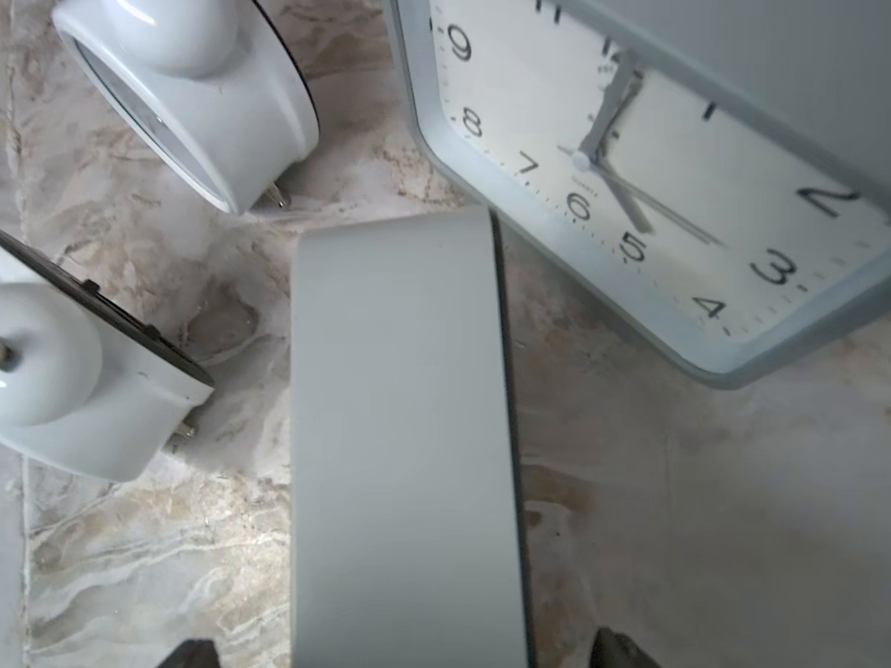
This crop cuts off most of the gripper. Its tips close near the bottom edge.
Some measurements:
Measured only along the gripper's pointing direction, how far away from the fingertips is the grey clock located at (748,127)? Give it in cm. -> Approximately 4.1cm
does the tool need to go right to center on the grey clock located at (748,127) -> Yes
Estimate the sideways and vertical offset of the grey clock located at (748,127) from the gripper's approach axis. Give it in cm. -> 6.4cm right, then 8.7cm up
